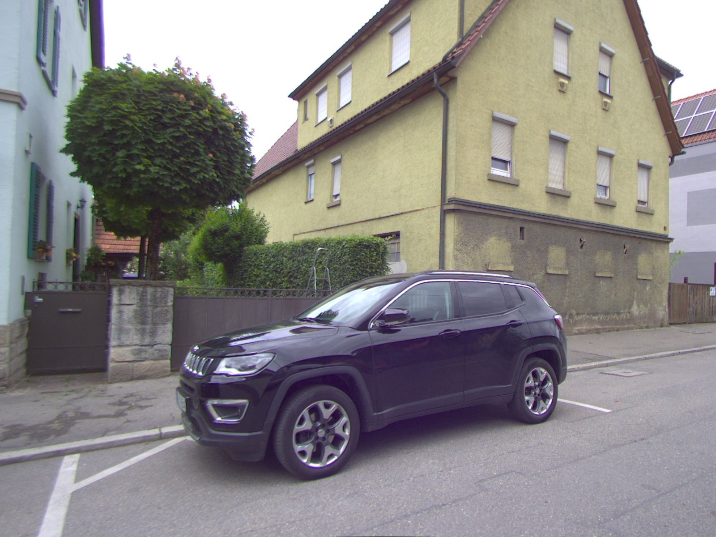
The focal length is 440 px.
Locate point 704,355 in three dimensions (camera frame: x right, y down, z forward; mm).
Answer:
(7354, 1760, 8891)

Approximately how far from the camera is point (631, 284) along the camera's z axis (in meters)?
13.3

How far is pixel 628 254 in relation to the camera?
13205 mm

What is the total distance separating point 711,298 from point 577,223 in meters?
8.97

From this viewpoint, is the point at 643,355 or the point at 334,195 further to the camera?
the point at 334,195

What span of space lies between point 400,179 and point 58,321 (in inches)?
300

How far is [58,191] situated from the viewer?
32.9ft

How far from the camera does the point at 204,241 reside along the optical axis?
15.0m

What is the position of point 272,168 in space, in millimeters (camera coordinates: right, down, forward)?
(-3655, -4164, 19441)

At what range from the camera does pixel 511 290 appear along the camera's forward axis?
4.97 metres

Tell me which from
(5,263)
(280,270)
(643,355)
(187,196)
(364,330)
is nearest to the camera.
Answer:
(364,330)

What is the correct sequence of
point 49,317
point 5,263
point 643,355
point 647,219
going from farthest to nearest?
point 647,219 > point 643,355 > point 49,317 > point 5,263

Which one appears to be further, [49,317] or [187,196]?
[187,196]

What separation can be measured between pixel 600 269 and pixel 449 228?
19.0 ft

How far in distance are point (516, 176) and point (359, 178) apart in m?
4.64

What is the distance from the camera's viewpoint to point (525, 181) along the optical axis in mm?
10865

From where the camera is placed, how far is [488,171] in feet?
33.6

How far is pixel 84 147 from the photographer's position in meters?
7.17

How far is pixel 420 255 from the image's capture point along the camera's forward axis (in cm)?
1050

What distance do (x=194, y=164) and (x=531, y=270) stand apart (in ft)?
26.7

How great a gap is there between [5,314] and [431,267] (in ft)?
24.7

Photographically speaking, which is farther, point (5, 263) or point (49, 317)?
point (49, 317)

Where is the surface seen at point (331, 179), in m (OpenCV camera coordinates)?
(-0.85, -2.89, 14.99)
